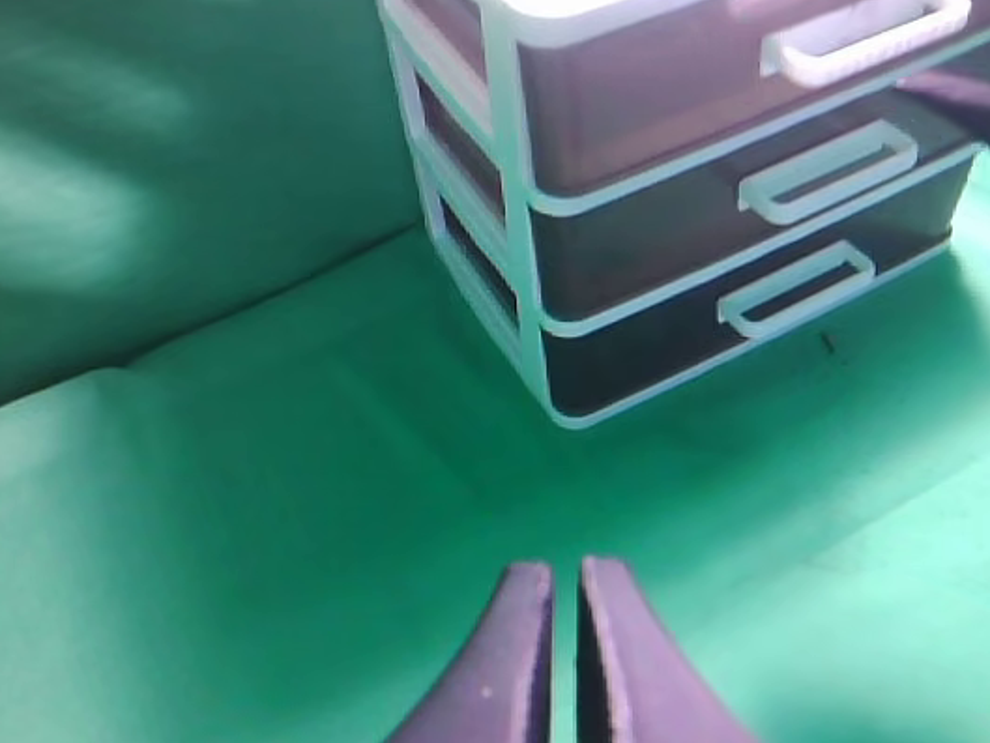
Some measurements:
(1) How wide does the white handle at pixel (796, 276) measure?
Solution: approx. 4 centimetres
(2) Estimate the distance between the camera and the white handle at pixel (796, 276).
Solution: approx. 59 centimetres
